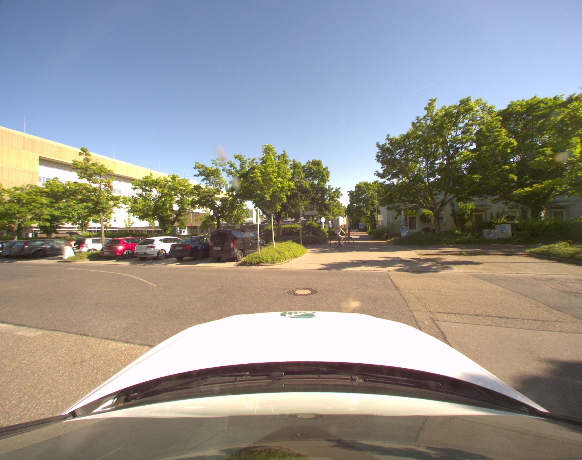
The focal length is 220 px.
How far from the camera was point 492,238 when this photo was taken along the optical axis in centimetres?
1572

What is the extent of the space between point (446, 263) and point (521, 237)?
34.6 feet

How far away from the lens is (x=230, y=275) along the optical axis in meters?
8.24

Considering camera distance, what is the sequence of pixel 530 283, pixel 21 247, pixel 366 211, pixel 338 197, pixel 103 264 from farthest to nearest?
pixel 366 211
pixel 338 197
pixel 21 247
pixel 103 264
pixel 530 283

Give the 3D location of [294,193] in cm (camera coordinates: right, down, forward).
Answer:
(-5, -329, 2084)

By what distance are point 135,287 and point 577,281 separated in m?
12.7

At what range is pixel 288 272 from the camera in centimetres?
857

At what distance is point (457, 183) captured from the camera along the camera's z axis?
18517 mm

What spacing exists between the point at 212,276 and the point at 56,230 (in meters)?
41.8

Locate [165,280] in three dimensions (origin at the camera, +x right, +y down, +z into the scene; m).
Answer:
(-4.55, 1.79, 7.65)

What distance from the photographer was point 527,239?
14.8 m

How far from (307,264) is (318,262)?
0.64m

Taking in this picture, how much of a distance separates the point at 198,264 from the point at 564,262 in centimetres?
1610

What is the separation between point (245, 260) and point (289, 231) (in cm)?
1292

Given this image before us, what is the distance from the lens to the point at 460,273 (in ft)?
24.6

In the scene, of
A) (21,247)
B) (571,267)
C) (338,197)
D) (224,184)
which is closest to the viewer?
(571,267)

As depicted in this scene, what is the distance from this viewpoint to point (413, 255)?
11.4 m

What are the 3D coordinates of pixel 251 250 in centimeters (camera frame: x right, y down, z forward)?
(-266, 132, 1318)

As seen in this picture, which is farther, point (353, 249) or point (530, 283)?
point (353, 249)

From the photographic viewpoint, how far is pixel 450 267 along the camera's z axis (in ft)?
27.5

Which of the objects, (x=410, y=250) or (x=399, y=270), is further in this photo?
(x=410, y=250)

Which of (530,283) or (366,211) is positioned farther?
(366,211)

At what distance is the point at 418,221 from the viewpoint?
87.5 ft
